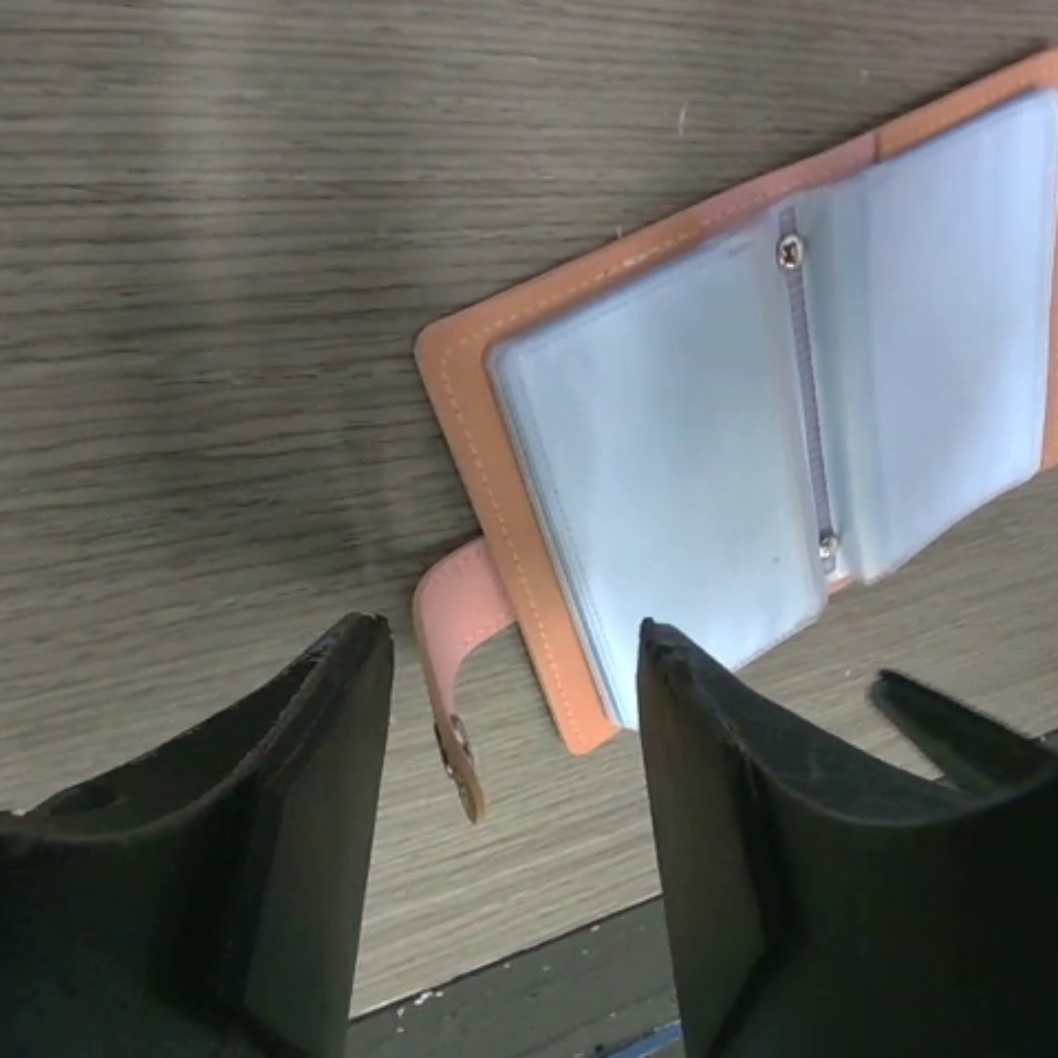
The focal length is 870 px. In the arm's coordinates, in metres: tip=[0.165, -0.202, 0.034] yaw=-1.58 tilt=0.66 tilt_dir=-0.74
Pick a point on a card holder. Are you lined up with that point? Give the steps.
Card holder: at (869, 276)
Going straight down, the gripper lands at: (463, 592)
Gap right in the image ≈ 0.089 m
Gap up in the image ≈ 0.055 m
Image right, in the arm's axes = (cos(yaw), sin(yaw)) = (cos(-1.58), sin(-1.58)) = (-0.009, -1.000)
Image up, in the arm's axes = (-sin(yaw), cos(yaw)) = (1.000, -0.009)
Move = gap right * image right + gap up * image up = 0.089 * (-0.009, -1.000) + 0.055 * (1.000, -0.009) = (0.054, -0.089) m
Target = tip + move = (0.165, -0.202) + (0.054, -0.089) = (0.219, -0.291) m
Length of the move = sqrt(0.054^2 + (-0.089)^2) = 0.104 m
Lined up (within 0.02 m)? 0.104 >= 0.02, so no
